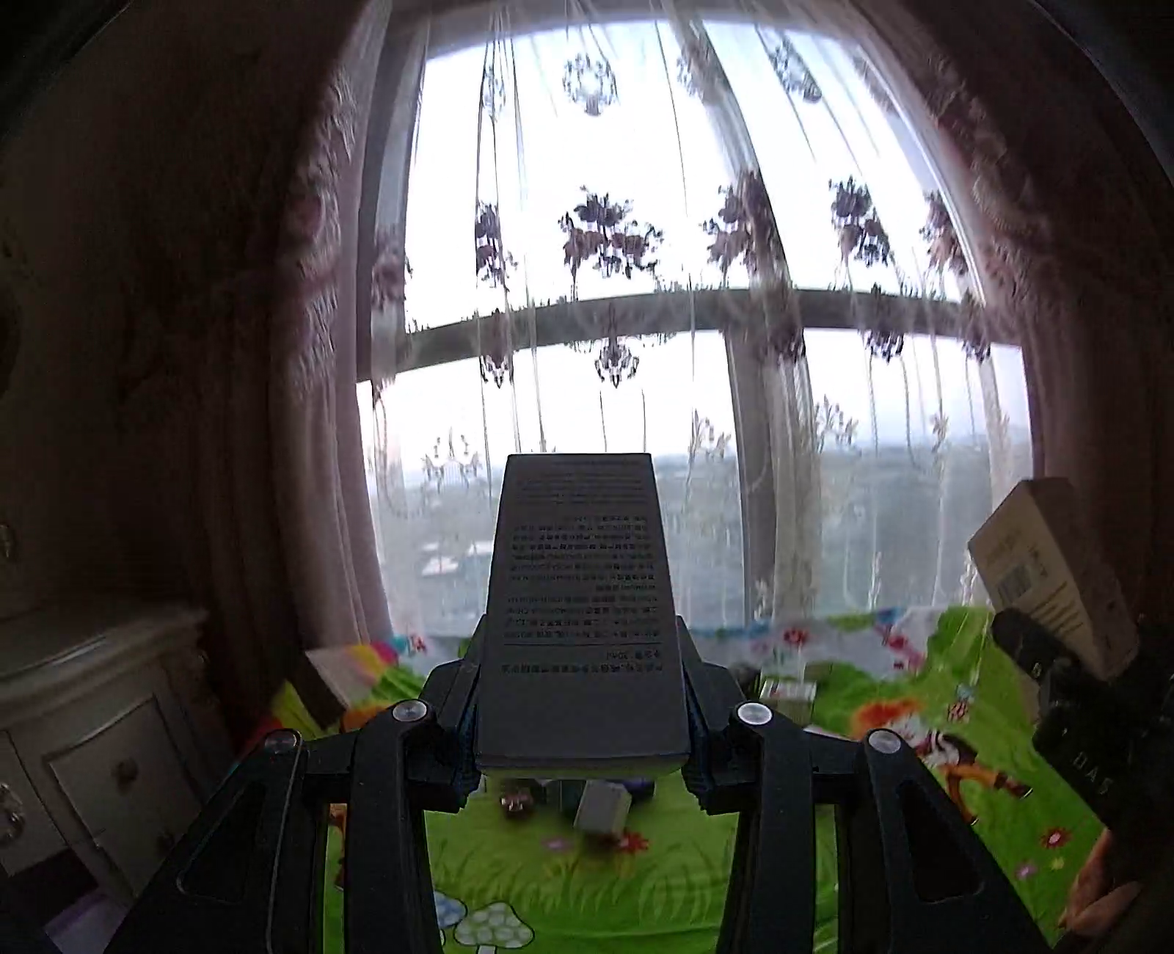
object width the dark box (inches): 1.6
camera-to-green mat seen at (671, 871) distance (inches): 10.5
